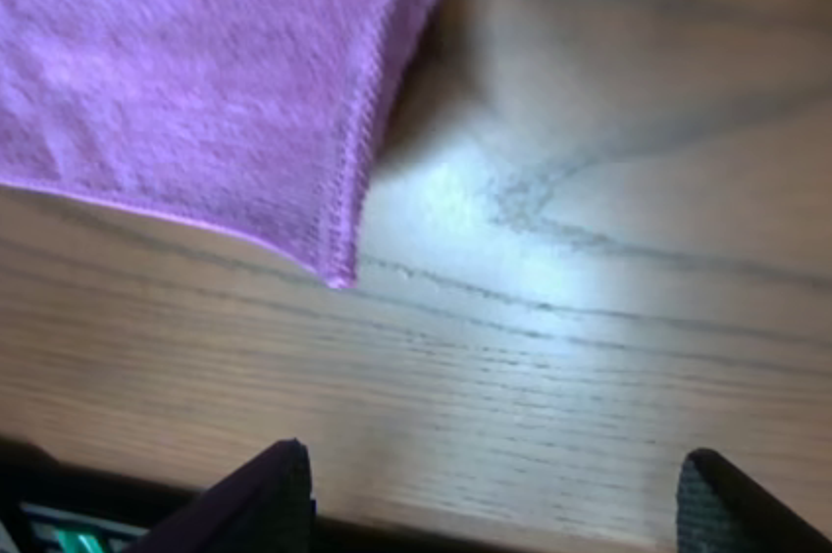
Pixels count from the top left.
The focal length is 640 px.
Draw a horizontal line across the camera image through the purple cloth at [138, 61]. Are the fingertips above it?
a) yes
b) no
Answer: b)
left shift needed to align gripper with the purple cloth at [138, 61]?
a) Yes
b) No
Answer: a)
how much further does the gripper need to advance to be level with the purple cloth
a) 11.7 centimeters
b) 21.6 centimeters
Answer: a)
